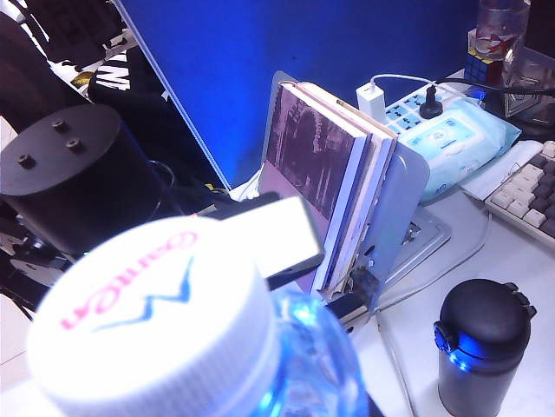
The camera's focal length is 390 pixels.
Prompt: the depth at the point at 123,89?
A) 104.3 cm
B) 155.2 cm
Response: A

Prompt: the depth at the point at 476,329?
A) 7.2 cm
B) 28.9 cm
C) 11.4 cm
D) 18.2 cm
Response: B

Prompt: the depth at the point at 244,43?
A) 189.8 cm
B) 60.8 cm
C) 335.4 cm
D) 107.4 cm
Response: B

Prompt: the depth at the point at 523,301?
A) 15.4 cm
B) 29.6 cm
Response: B

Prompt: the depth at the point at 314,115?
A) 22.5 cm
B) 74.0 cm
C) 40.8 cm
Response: C

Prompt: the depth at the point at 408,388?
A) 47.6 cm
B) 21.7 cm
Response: A

